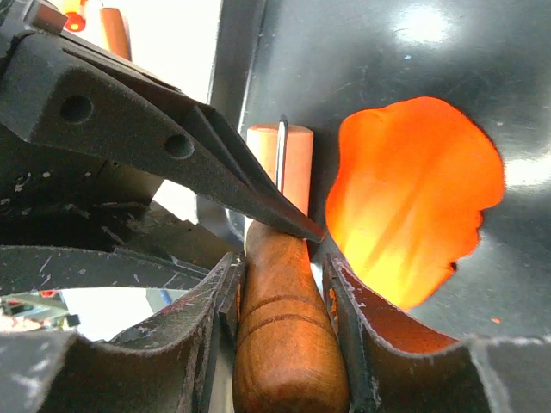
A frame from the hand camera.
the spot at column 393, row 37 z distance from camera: 18.6 cm
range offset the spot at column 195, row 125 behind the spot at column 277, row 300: 4.9 cm
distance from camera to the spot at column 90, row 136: 10.0 cm
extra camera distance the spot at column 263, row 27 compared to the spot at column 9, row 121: 17.0 cm
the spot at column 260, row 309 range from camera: 10.2 cm
